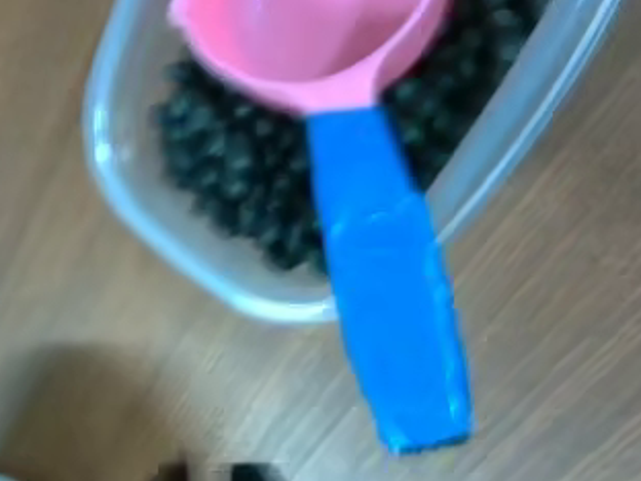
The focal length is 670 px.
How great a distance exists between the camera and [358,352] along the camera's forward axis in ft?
0.522

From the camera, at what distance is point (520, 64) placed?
157 millimetres

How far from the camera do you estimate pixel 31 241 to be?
1.022 feet

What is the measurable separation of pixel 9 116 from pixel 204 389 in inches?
6.58

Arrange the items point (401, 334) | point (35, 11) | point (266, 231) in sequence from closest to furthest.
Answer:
point (401, 334) → point (266, 231) → point (35, 11)

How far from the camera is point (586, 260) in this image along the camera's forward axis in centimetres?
22.6

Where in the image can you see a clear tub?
(114,114)

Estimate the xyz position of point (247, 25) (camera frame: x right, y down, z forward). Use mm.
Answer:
(-22, -63, 194)

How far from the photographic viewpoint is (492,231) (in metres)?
0.236

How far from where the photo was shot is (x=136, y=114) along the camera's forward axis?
21.0 cm

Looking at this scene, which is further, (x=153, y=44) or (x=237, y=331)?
(x=237, y=331)

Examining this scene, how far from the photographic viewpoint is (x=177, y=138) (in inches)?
8.45

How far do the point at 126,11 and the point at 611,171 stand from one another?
0.516 feet

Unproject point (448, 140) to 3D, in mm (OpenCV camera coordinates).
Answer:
(35, -28, 197)

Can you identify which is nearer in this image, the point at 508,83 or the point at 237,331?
the point at 508,83

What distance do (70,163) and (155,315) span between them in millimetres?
83

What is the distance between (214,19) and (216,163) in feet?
0.147

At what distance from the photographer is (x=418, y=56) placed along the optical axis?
0.190 meters
